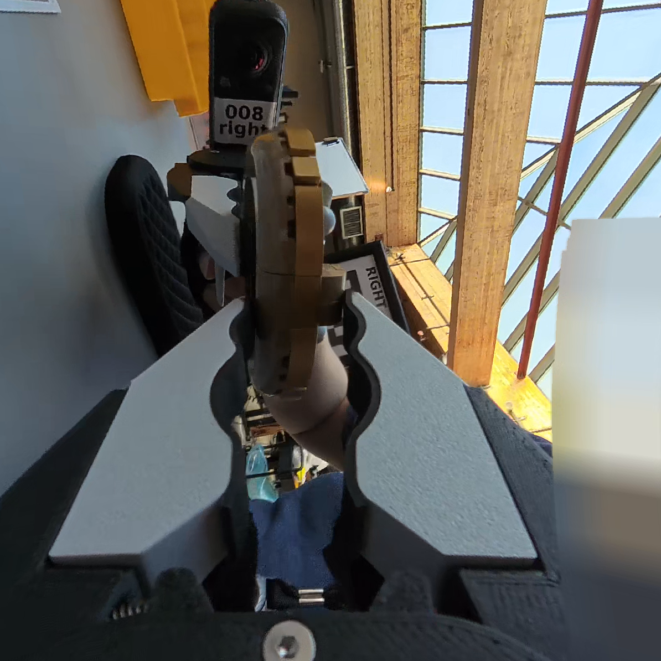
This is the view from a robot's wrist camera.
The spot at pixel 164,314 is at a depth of 32 centimeters.
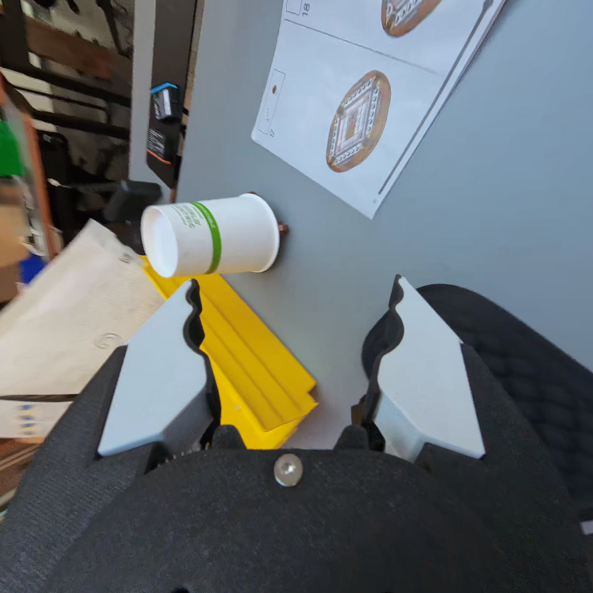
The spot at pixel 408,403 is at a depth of 7 centimeters.
